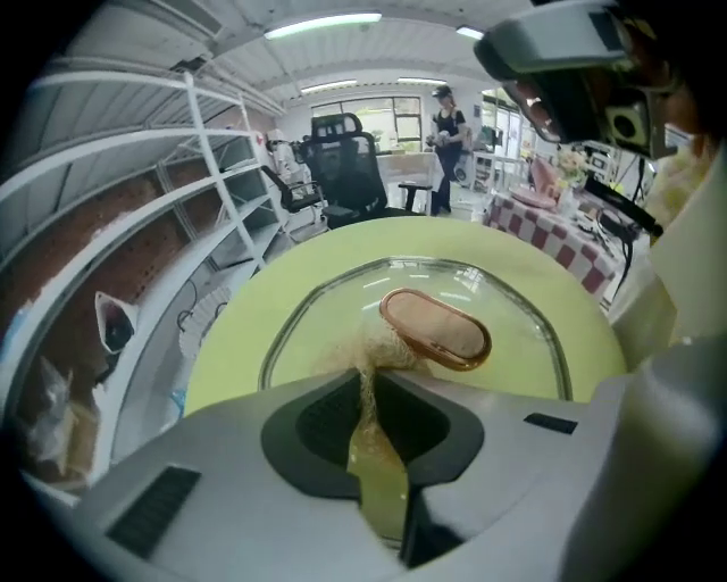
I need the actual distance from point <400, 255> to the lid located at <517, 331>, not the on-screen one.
Around 19.7 centimetres.
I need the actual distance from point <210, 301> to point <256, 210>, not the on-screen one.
Around 190.1 centimetres.
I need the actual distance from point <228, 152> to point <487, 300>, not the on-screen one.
Around 297.4 centimetres.
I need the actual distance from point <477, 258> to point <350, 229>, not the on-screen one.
Around 26.4 centimetres.
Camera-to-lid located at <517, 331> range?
Around 15.2 centimetres.
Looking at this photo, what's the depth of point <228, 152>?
Around 156.7 centimetres.
